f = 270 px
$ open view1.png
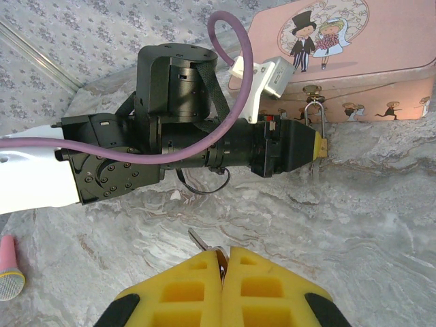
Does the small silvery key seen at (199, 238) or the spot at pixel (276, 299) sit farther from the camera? the small silvery key seen at (199, 238)
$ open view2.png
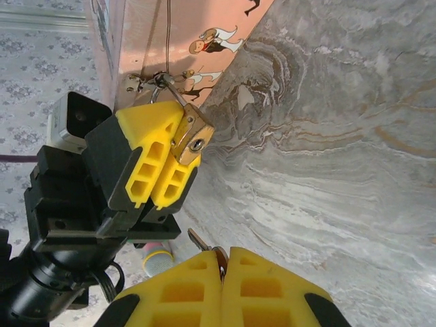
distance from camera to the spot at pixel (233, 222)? 251 millimetres
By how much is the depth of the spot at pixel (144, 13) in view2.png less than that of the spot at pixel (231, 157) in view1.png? 117 millimetres
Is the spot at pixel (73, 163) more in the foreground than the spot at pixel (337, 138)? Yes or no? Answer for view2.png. no
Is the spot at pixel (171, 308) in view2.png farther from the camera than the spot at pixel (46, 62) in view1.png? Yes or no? no
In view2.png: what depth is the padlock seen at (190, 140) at 148 millimetres
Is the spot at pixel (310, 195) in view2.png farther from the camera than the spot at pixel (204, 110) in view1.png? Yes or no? no
